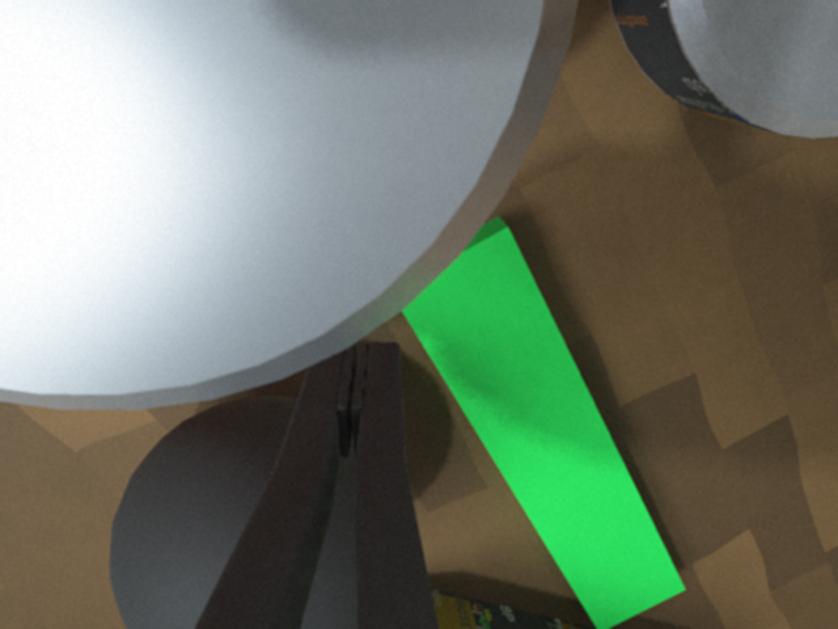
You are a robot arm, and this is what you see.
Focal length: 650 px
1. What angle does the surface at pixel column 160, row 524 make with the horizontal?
Around 57 degrees.
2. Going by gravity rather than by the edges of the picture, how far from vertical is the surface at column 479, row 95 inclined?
Around 90 degrees.
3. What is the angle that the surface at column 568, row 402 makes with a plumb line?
Around 90 degrees.
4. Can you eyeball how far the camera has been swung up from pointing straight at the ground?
Around 26 degrees.
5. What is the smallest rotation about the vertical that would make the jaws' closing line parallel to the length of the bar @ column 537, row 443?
Around 60 degrees.
